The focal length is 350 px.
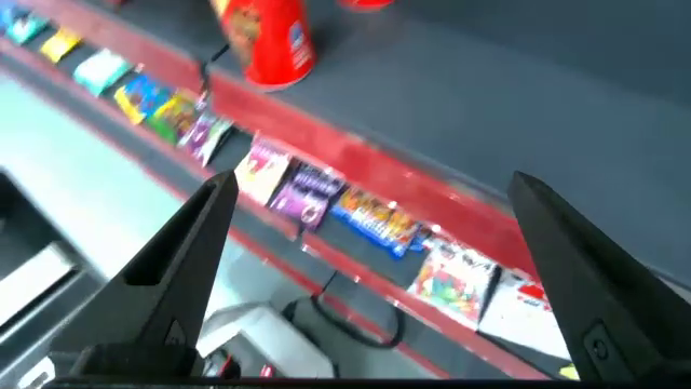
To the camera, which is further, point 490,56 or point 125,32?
point 125,32

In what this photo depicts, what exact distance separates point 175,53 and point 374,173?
238 millimetres

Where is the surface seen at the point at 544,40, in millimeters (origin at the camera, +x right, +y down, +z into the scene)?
(173, -135, 305)

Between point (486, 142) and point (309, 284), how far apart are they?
0.88m

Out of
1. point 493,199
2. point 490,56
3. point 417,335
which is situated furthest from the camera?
point 417,335

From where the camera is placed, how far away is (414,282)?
0.62 metres

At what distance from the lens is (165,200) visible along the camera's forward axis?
4.380 ft

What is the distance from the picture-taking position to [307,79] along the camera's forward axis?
309 millimetres

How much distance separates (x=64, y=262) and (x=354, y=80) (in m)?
0.41

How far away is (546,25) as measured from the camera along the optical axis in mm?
315

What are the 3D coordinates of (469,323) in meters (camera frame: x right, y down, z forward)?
(0.206, 0.210, 0.587)

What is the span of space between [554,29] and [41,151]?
188.4 cm

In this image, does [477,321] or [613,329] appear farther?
[477,321]

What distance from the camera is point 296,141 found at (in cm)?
31.0

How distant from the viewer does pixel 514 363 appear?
568 mm

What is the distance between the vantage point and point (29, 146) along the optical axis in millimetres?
1518

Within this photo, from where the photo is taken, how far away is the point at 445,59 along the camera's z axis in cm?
30.4

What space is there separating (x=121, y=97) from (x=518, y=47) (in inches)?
35.98

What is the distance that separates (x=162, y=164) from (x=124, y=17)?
38.78 inches

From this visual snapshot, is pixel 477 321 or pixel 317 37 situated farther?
pixel 477 321

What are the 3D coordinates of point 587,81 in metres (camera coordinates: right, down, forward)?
(0.192, -0.091, 0.279)

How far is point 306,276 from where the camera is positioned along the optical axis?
3.503 ft

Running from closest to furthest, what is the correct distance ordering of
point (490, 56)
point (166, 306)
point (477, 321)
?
point (166, 306), point (490, 56), point (477, 321)
